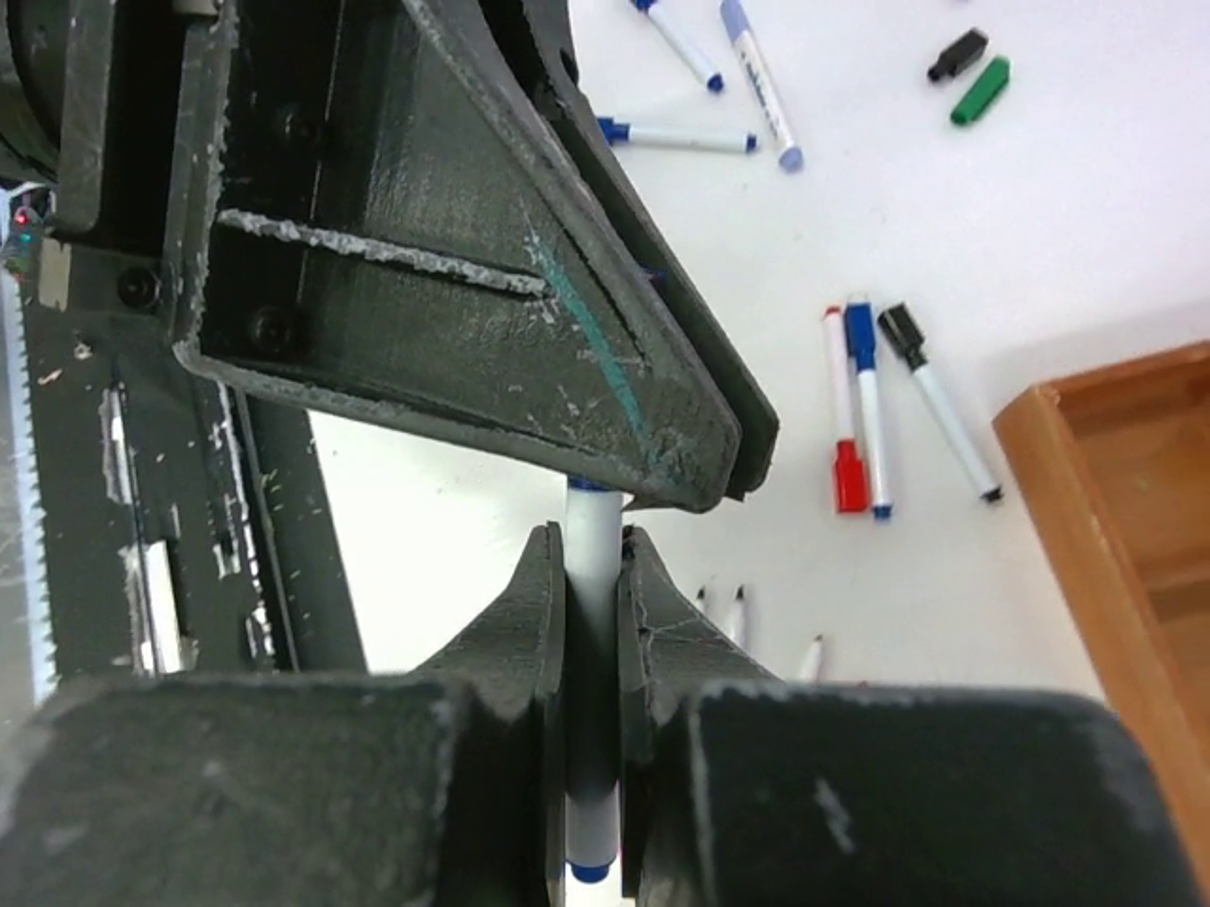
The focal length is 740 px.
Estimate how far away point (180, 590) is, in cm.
37.8
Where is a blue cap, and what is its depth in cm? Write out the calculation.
Location: (859, 312)
Edge pixels: (860, 303), (860, 371)
Apparent size = 371 - 303 = 68 px
Actual size: about 3.4 cm
Distance = focal length * actual size / apparent size = 740 * 3.4 / 68 = 37.0 cm
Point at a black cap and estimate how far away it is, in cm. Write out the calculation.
Location: (897, 322)
Edge pixels: (887, 308), (921, 365)
Apparent size = sqrt((921 - 887)^2 + (365 - 308)^2) = 66 px
Actual size: about 3.2 cm
Distance = focal length * actual size / apparent size = 740 * 3.2 / 66 = 35.9 cm
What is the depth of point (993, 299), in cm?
36.6
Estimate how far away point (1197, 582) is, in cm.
31.1
